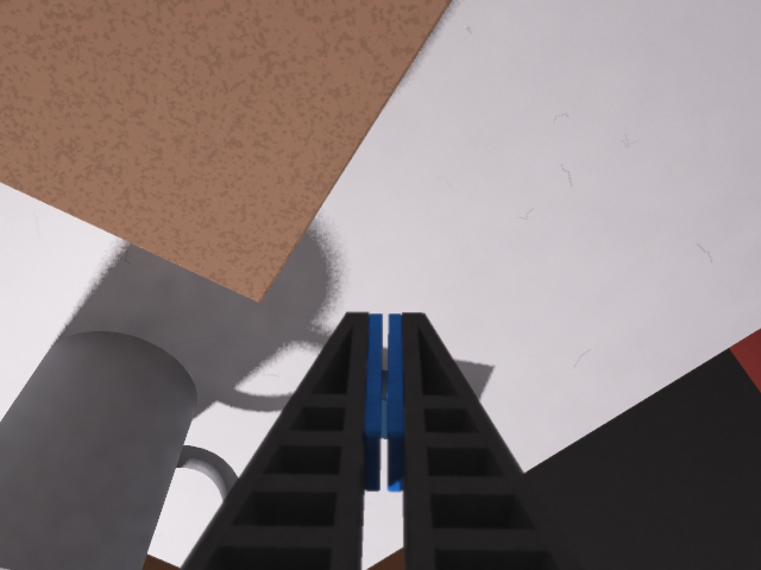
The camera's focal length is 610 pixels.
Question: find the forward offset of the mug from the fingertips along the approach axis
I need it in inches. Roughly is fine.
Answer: 3 inches

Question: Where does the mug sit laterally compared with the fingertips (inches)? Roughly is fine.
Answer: left by 4 inches

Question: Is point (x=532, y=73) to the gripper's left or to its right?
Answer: right

